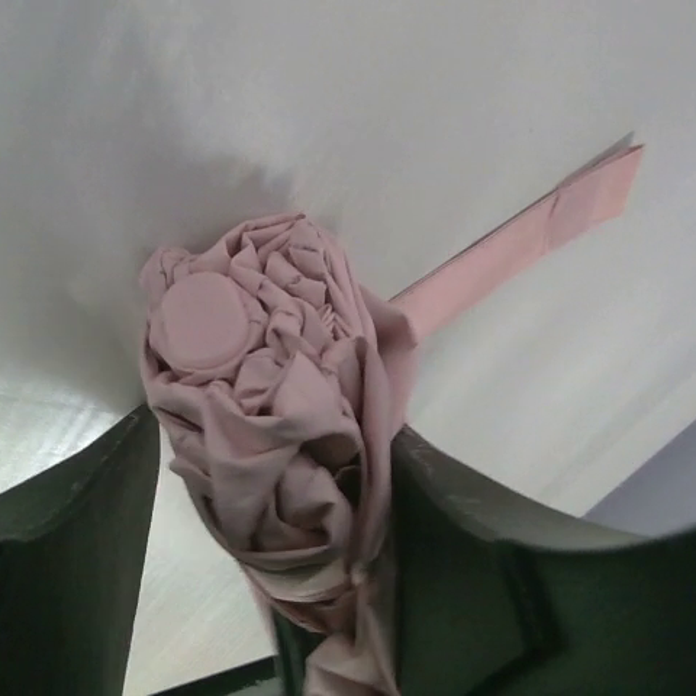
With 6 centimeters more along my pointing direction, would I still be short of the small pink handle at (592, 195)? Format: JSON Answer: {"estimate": true}
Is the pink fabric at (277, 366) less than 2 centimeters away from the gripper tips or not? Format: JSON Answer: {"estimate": false}
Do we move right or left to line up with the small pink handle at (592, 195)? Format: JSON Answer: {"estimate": "right"}
